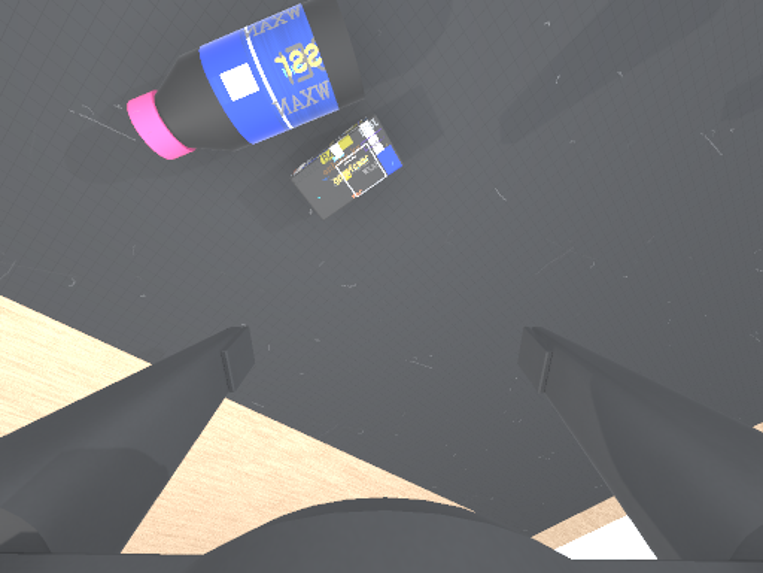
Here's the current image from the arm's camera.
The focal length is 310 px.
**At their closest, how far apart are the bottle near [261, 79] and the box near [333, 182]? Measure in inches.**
0.4

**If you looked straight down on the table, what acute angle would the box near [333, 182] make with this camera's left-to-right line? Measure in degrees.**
33

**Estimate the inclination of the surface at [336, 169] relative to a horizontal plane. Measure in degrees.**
0

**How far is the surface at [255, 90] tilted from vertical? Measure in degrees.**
83

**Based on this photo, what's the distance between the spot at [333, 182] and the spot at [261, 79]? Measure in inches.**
2.4

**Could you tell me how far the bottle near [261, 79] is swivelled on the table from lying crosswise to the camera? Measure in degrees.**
19

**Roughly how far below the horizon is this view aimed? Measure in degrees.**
58

